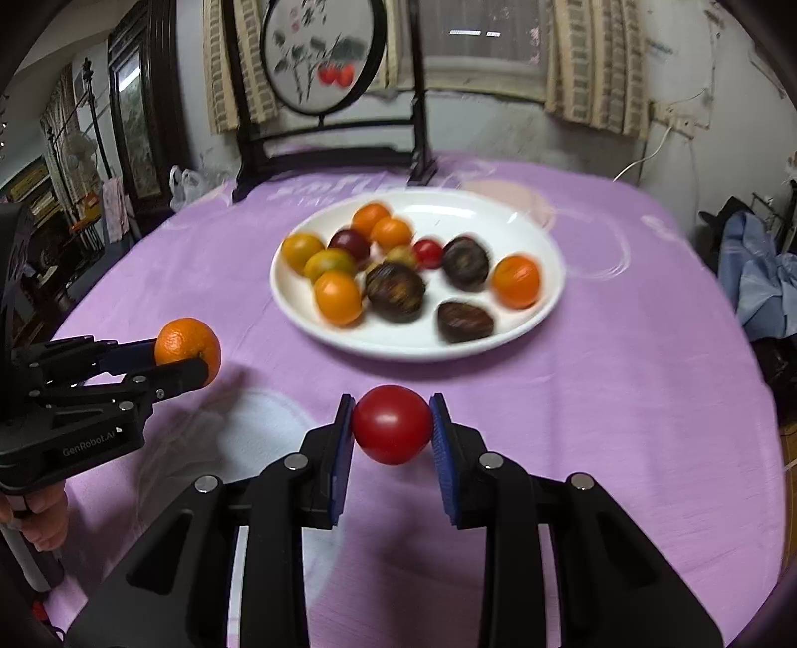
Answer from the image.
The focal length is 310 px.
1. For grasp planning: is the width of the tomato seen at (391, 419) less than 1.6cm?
no
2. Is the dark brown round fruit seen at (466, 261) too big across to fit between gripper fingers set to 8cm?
no
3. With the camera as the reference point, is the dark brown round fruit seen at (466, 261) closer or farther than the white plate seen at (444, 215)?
closer
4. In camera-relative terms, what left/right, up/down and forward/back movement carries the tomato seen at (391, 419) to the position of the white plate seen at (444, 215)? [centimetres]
right: 5.8, then up: 16.0, then forward: 23.2
